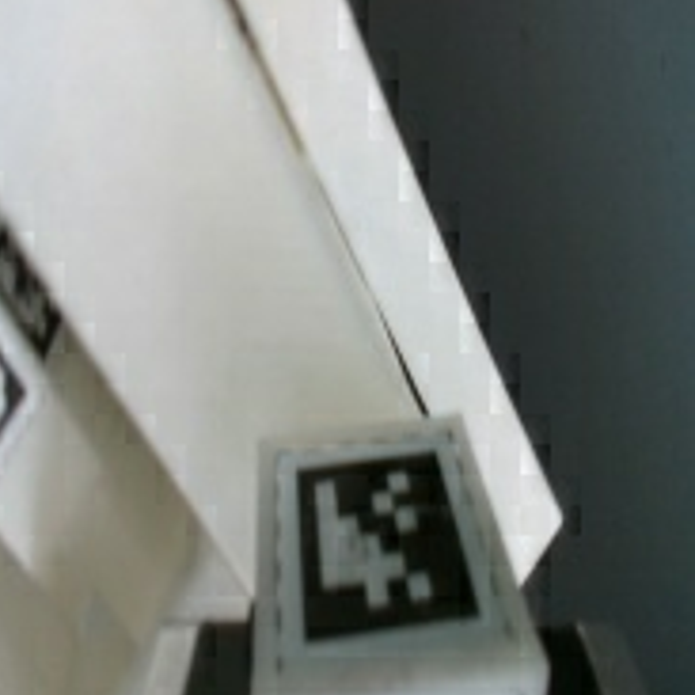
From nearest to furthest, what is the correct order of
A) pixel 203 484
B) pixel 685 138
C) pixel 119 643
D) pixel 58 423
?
pixel 203 484 → pixel 119 643 → pixel 58 423 → pixel 685 138

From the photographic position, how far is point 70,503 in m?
0.183

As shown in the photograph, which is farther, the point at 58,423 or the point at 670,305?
the point at 670,305

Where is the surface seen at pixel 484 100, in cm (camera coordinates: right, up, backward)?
(4.4, 4.5, -19.4)

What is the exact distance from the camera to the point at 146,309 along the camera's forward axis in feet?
0.303

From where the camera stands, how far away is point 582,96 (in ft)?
0.660

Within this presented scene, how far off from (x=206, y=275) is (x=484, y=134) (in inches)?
5.02

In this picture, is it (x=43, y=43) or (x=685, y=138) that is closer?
(x=43, y=43)

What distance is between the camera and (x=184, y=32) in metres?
0.085

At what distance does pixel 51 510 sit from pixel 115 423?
0.076 ft

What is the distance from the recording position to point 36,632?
0.419 feet

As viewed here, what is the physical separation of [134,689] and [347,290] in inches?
2.31

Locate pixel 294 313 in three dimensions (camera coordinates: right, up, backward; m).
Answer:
(-0.009, 0.003, -0.097)

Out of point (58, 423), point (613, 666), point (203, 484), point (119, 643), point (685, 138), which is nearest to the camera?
point (613, 666)

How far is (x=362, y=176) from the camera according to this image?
16.0cm

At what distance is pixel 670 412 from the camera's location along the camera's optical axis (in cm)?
23.6

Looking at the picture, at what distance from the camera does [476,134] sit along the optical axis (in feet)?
0.644

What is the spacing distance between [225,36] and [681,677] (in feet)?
0.882

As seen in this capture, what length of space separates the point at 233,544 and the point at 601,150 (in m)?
0.159

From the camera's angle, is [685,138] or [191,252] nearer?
[191,252]

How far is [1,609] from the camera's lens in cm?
12.2

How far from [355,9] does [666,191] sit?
12.0 centimetres

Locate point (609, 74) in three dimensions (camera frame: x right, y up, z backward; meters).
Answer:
(0.087, 0.051, -0.201)
